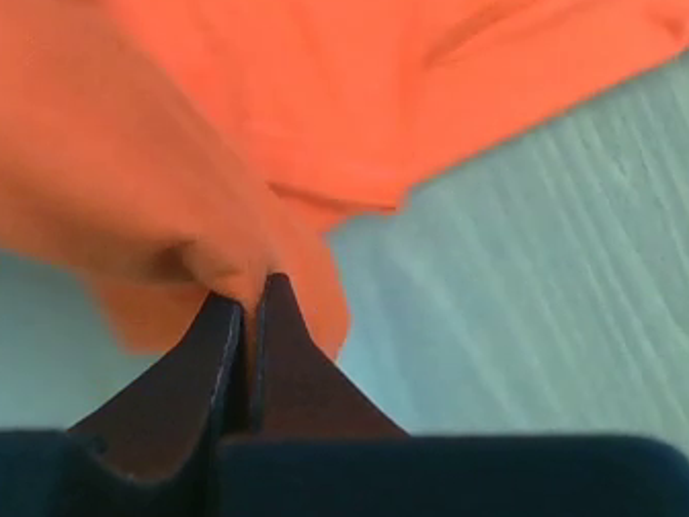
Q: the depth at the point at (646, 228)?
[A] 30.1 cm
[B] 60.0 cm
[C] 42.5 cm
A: [A] 30.1 cm
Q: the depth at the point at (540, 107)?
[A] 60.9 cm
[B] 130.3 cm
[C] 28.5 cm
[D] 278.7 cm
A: [C] 28.5 cm
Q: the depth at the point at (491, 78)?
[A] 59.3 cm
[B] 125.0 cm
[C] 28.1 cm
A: [C] 28.1 cm
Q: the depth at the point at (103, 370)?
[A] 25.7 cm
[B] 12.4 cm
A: [A] 25.7 cm
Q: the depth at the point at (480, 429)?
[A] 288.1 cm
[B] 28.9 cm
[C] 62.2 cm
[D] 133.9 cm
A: [B] 28.9 cm
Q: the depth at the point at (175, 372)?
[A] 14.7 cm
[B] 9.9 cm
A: [B] 9.9 cm
